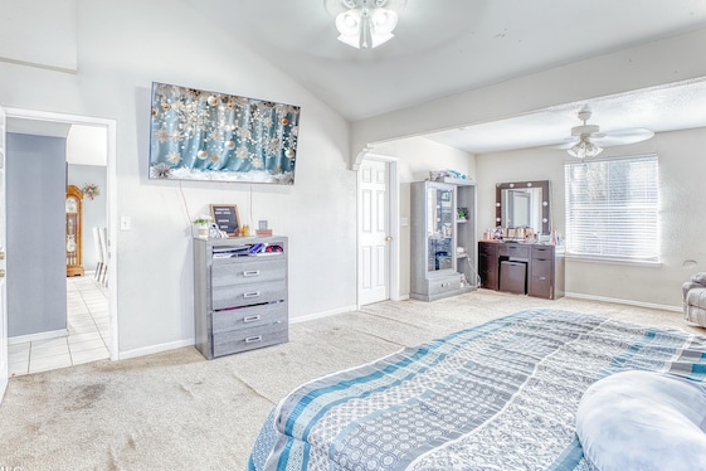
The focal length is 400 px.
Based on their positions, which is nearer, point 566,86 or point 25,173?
point 566,86

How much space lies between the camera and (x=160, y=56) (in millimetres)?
3391

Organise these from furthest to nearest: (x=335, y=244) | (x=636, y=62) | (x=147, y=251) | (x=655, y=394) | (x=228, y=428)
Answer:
(x=335, y=244) → (x=147, y=251) → (x=636, y=62) → (x=228, y=428) → (x=655, y=394)

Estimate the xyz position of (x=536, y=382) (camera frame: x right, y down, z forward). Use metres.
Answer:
(0.63, 0.51, 1.41)

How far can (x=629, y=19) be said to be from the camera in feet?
8.40

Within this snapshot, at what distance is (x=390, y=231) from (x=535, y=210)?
2562 millimetres

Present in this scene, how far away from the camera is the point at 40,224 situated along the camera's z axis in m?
3.88

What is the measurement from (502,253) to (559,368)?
16.9ft

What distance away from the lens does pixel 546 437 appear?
108cm

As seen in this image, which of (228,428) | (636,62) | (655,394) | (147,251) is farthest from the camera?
(147,251)

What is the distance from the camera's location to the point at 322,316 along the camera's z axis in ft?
15.3

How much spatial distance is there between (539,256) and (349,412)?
5508mm

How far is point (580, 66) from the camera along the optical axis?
3.01 meters

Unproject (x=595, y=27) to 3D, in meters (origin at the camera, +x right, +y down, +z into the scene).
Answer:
(1.60, -1.38, 2.68)

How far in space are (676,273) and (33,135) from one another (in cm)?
752

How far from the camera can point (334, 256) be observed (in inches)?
188

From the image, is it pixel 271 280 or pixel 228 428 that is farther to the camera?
pixel 271 280

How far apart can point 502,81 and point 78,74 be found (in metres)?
3.44

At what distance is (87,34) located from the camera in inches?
119

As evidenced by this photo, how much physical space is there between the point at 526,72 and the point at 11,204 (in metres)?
4.85

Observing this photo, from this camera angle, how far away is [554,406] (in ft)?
4.08

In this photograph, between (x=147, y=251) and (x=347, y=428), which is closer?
(x=347, y=428)

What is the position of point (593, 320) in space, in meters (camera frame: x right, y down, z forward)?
(1.30, 0.46, 2.22)
